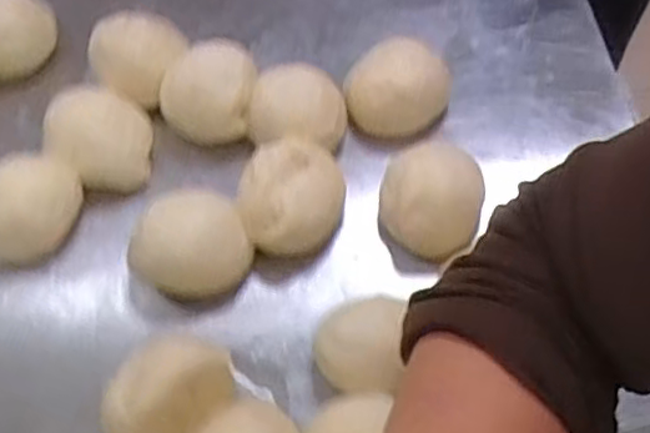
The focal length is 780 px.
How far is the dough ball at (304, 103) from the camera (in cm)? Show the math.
Opposite edges: (248, 110), (346, 110)
Physical span ≈ 6.3 cm
Span in pixels = 346 - 248 = 98 px
Depth = focal length · physical span / span in pixels = 780 · 6.3 / 98 = 50.1 cm
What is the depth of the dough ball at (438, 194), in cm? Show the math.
Opposite edges: (432, 140), (433, 264)
Physical span ≈ 7.6 cm
Span in pixels = √((433 - 432)² + (264 - 140)²) = 124 px
Depth = focal length · physical span / span in pixels = 780 · 7.6 / 124 = 47.8 cm
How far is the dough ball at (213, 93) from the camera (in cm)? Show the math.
Opposite edges: (207, 40), (207, 147)
Physical span ≈ 6.9 cm
Span in pixels = 147 - 40 = 107 px
Depth = focal length · physical span / span in pixels = 780 · 6.9 / 107 = 50.3 cm
